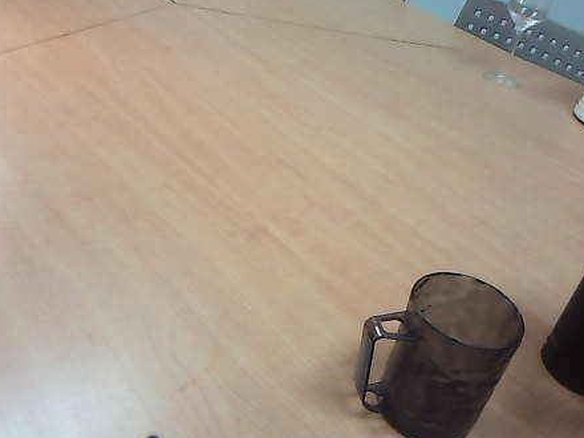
- closest to lens, the spot at pixel (466,35) or the spot at pixel (324,266): the spot at pixel (324,266)
- closest to lens, the spot at pixel (568,157) or the spot at pixel (256,436): the spot at pixel (256,436)
- closest to lens, the spot at pixel (547,394) or the spot at pixel (413,296): the spot at pixel (413,296)
- viewer distance to the spot at pixel (531,286): 59.8cm
